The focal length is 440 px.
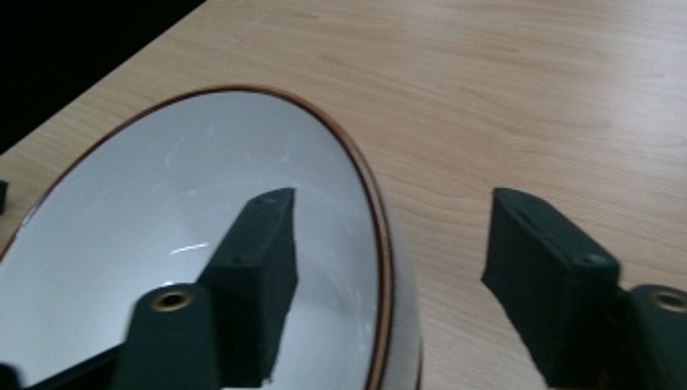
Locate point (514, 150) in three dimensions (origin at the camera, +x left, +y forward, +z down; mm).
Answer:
(-106, 269, -28)

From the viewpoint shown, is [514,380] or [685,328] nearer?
[685,328]

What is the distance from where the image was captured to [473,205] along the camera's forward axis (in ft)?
0.808

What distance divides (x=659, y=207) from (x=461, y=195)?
10.5 cm

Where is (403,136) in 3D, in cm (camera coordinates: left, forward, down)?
(-3.9, 28.9, -3.9)

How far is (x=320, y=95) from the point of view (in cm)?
32.6

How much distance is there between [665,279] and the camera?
0.204 meters

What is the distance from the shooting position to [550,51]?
32.9cm

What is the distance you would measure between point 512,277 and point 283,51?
32.4cm

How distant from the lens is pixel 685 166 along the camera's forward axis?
0.807 ft

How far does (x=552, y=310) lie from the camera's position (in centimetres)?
7.4

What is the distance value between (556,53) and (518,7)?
74 millimetres

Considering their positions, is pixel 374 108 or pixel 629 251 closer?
pixel 629 251

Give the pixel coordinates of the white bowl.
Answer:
(180,257)

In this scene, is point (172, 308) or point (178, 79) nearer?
point (172, 308)

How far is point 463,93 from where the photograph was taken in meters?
0.309

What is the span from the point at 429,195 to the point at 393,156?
38 millimetres

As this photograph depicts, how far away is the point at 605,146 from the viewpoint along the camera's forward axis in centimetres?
26.3
